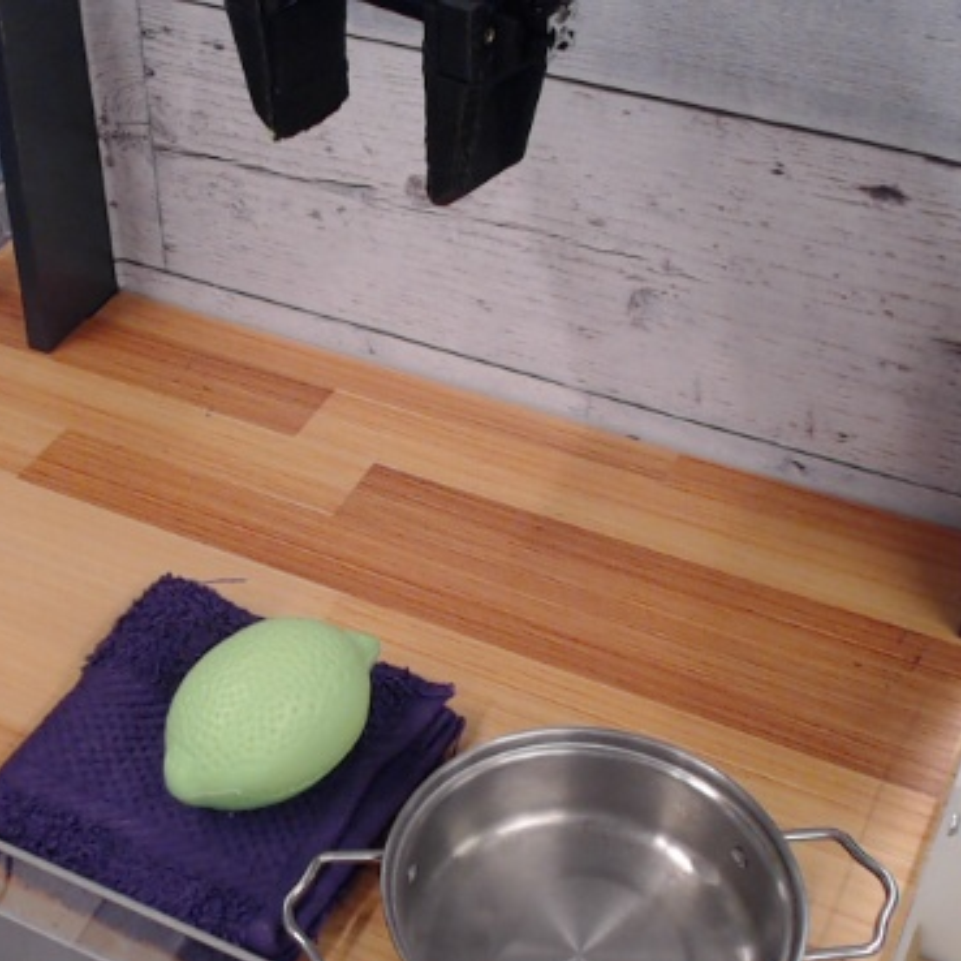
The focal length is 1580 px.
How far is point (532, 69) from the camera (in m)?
0.358
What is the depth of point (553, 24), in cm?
33.9
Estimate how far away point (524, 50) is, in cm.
33.8
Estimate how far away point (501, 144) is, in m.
0.374
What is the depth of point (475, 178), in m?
0.373
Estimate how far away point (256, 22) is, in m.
0.381
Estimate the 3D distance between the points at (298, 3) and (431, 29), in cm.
7.4
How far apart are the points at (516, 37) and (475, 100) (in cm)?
1.6
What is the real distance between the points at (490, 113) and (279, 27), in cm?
6.1
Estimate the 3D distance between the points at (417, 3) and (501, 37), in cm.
2.4
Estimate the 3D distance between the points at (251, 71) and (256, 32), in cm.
1.2
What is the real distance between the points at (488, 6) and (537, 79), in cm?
3.0
